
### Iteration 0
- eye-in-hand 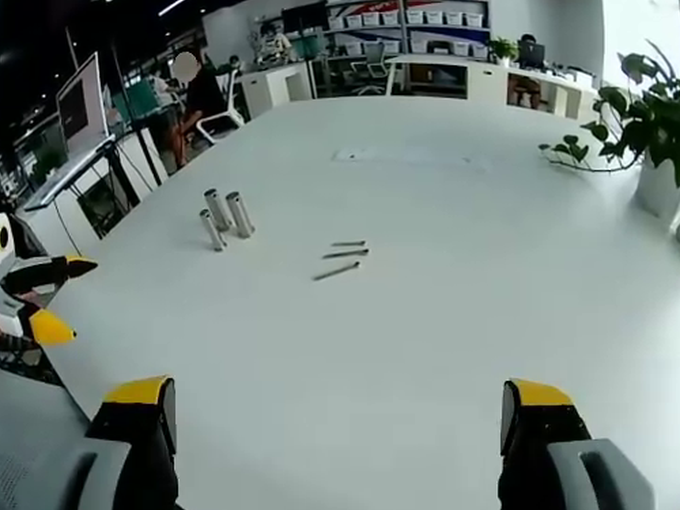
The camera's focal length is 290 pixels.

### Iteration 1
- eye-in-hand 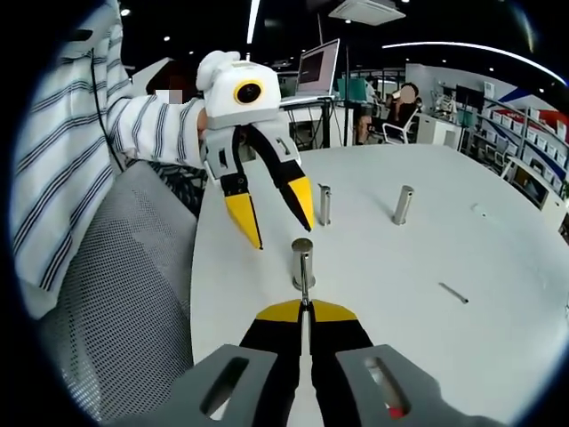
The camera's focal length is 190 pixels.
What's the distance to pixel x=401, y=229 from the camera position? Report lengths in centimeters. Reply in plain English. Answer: Close to 27 centimeters.
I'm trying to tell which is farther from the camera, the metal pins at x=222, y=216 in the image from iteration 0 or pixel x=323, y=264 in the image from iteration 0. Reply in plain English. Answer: The metal pins at x=222, y=216 in the image from iteration 0, it's more distant.
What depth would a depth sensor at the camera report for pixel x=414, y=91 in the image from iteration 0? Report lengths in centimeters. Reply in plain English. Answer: Estimated at 411 centimeters.
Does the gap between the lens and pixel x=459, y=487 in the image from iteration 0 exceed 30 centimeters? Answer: no
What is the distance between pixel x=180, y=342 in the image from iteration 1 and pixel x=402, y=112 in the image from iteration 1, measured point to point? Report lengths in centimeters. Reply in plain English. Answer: It's about 263 centimeters.
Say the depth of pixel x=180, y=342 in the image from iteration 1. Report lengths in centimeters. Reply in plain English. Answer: 16 centimeters or so.
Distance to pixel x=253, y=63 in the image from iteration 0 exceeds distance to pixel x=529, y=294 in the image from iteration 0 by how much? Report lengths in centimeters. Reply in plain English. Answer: It's 402 centimeters deeper.
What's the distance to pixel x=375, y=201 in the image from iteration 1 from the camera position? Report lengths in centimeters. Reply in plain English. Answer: It's 33 centimeters away.
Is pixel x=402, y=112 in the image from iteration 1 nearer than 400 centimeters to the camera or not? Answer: yes
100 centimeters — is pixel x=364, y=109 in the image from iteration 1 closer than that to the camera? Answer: no
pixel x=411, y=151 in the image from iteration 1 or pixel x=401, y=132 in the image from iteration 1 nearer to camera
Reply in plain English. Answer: Pixel x=411, y=151 in the image from iteration 1 is the nearer one.
